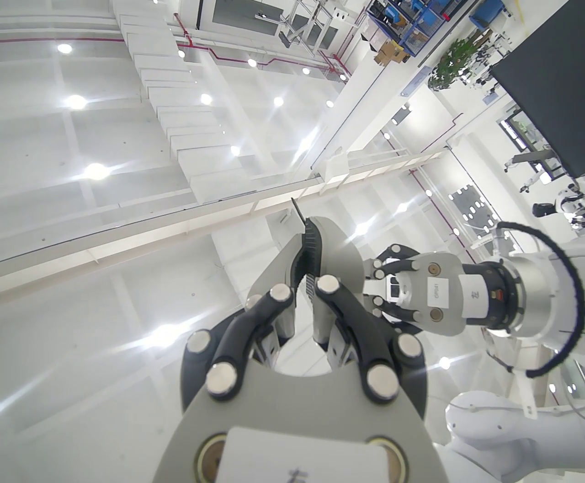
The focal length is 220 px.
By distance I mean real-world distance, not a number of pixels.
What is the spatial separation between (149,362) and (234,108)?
22.026 ft

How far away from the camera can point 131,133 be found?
205.13 inches

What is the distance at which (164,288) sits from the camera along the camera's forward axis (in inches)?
168.42

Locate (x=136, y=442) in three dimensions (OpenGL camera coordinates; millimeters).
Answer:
(-2676, -3585, -3178)

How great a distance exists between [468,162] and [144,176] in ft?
39.067

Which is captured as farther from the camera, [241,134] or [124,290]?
[241,134]

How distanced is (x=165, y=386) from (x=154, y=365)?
1.382 ft

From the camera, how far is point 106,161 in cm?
469.8

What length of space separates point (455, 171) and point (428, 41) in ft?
23.925

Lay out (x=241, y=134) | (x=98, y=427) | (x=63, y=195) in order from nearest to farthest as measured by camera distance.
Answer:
(x=98, y=427) < (x=63, y=195) < (x=241, y=134)

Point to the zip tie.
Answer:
(299, 211)

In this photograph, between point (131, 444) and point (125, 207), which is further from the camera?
point (125, 207)

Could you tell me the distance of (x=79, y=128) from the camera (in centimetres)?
470.8

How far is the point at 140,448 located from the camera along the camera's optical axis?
3.159 metres

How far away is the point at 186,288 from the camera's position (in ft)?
14.545

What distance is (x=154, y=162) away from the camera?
515.9 centimetres

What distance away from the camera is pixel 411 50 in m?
4.452

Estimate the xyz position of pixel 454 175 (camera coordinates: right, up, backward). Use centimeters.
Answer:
(726.1, 240.3, -986.9)
